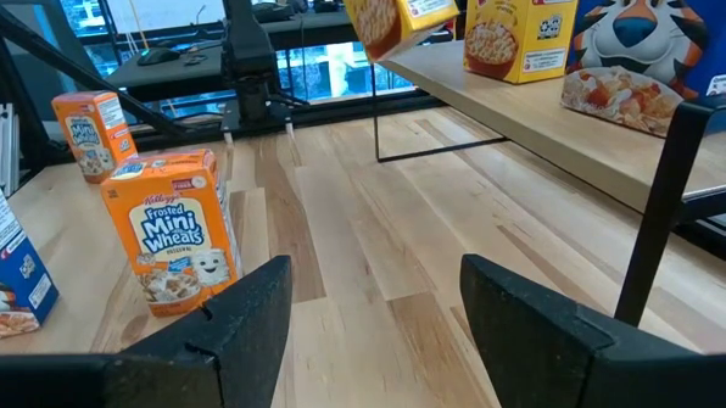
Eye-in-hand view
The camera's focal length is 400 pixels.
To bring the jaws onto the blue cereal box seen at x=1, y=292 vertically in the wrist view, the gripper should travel 11.2 centimeters down.
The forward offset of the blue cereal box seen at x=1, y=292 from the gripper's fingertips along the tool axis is 15.6 centimeters.
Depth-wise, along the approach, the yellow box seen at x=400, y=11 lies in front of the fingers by 19.6 centimeters.
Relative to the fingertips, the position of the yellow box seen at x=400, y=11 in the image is higher.
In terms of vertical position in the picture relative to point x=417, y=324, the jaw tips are further up.
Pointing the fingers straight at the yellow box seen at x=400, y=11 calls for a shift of 2.6 centimeters right and 8.3 centimeters up.
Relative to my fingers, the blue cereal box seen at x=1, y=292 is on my left.
